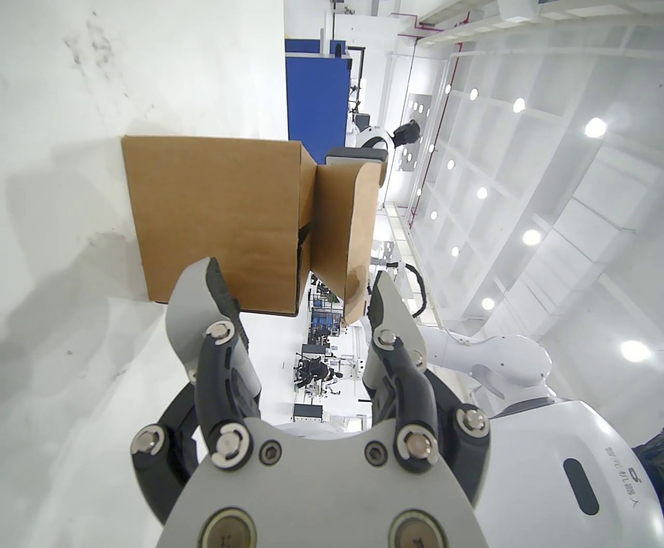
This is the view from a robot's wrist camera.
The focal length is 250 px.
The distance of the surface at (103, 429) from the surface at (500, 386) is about 65 cm.
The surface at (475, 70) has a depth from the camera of 523 cm.
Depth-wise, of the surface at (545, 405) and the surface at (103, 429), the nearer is the surface at (103, 429).
